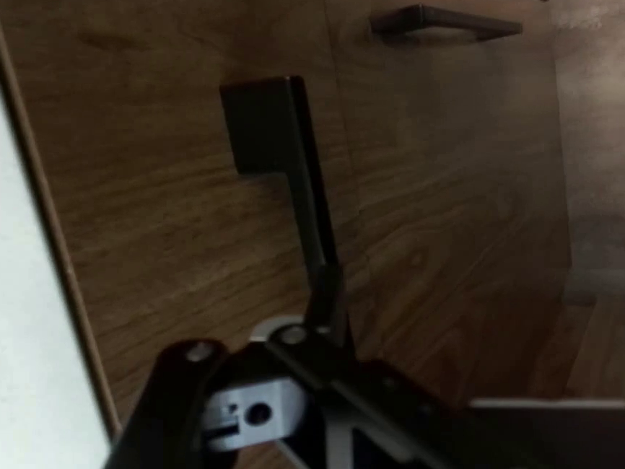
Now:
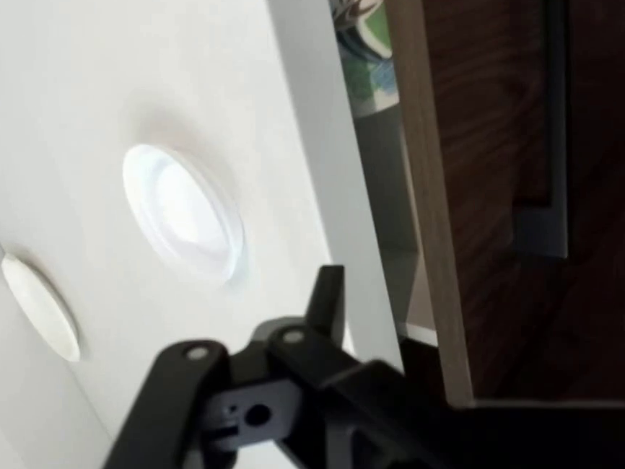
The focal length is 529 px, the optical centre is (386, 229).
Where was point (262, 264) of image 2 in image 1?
out of view
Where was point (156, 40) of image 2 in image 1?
out of view
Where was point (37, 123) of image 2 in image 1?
out of view
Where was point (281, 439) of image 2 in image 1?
on the gripper
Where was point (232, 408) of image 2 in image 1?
on the gripper
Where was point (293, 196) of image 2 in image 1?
out of view
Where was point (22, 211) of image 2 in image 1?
out of view
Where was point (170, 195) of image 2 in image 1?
out of view
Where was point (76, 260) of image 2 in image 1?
out of view
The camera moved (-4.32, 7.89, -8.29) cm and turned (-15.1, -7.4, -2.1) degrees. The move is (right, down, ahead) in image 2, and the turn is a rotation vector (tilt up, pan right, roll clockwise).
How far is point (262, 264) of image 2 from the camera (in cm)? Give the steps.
Same point in image 1: out of view, so can't triangulate
Estimated depth ≈ 30.3 cm
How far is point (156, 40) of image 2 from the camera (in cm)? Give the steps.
Same point in image 1: out of view, so can't triangulate
Estimated depth ≈ 26.7 cm
